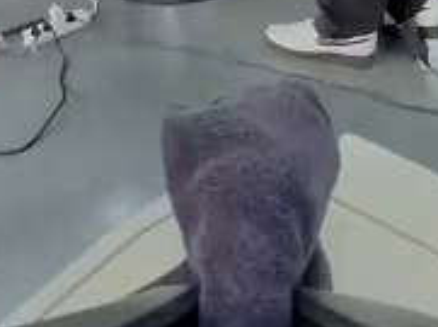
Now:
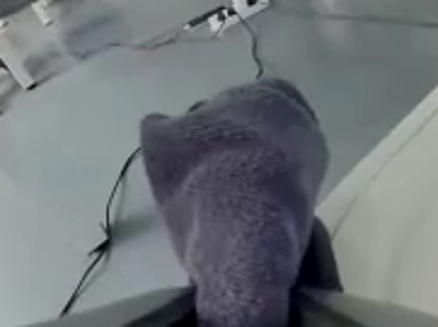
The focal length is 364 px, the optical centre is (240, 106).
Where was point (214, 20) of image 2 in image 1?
[28, 34]
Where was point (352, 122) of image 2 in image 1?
[148, 166]
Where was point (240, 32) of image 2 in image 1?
[52, 52]
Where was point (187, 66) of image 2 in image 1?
out of view
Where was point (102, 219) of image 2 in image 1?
out of view
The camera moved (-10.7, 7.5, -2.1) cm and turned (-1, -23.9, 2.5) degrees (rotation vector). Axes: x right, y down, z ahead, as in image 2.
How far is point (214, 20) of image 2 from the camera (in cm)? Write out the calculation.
Same point in image 1: (28, 34)
Lens distortion: too large to triangulate
Estimated depth ≈ 131.4 cm
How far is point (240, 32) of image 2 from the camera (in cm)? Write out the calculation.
Same point in image 1: (52, 52)
Lens distortion: too large to triangulate
Estimated depth ≈ 122.0 cm
